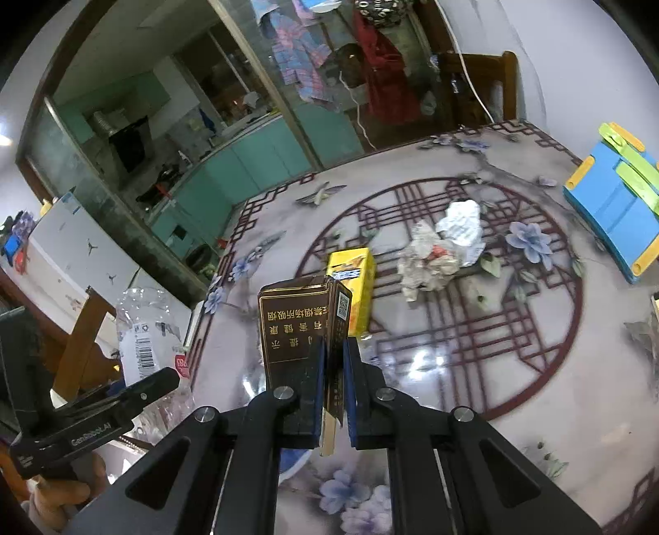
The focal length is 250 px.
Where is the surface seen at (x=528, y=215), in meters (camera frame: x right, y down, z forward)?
(0.301, -0.096, 0.292)

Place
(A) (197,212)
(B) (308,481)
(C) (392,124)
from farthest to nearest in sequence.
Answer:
(A) (197,212), (C) (392,124), (B) (308,481)

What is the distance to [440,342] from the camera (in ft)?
0.833

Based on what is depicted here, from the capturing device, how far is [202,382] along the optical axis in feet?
1.173

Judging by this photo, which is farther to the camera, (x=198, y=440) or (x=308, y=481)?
(x=308, y=481)

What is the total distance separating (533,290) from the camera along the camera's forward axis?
9.11 inches

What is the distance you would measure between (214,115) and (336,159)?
239.3cm

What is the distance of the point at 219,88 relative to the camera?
7.184 feet

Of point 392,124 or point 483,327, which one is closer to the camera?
point 483,327

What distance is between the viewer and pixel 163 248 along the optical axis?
1.530 metres

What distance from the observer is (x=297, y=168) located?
252.2 cm

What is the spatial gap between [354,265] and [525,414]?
0.270 meters

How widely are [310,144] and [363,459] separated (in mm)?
1178

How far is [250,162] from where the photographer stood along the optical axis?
95.59 inches

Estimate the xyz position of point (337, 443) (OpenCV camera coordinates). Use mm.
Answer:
(7, 175, 229)

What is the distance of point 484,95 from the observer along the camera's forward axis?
21.40 inches

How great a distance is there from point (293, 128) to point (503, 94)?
0.852 meters
